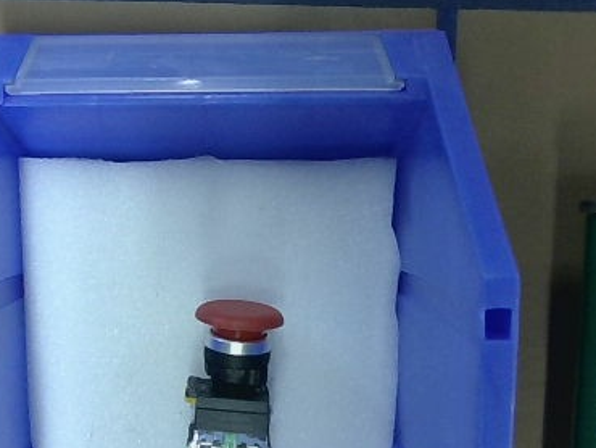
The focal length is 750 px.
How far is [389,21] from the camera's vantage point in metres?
0.369

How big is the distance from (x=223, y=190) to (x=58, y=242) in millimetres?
78

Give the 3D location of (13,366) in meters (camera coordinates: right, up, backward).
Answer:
(-0.125, -0.062, -0.316)

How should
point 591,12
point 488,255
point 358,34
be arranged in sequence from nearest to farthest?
point 488,255 → point 358,34 → point 591,12

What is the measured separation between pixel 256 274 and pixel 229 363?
4.7 centimetres

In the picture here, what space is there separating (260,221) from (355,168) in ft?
0.159

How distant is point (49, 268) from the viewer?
33.1cm

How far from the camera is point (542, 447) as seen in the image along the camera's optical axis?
38.7 cm

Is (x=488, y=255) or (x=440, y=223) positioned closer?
(x=488, y=255)

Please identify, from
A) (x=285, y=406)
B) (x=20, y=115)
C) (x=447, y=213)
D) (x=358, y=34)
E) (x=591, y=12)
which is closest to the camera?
(x=447, y=213)

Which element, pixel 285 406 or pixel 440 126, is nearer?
pixel 440 126

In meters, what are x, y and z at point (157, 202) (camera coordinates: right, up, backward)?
(-0.063, 0.010, -0.335)

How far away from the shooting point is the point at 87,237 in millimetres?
332

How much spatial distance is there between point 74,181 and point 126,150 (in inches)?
1.06

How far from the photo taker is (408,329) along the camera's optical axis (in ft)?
1.080

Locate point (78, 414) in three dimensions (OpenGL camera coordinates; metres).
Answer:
(-0.102, -0.089, -0.335)

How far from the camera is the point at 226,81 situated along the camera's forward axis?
0.301 meters

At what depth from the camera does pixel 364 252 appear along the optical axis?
343 mm

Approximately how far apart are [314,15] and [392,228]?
4.28 inches

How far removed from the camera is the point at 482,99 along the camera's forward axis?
0.376 metres

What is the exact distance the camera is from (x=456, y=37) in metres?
0.373

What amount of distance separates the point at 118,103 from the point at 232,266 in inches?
3.50

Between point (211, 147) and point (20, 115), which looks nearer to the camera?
point (20, 115)
